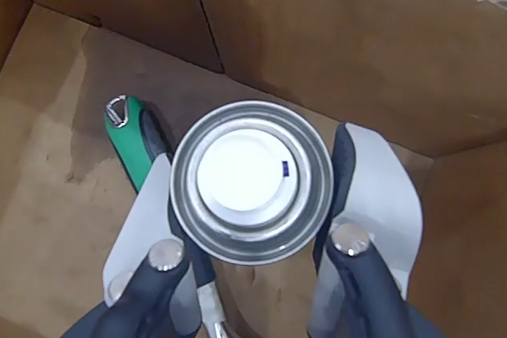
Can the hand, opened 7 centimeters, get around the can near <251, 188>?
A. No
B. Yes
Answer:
B. Yes
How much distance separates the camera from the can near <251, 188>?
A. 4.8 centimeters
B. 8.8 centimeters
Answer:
B. 8.8 centimeters
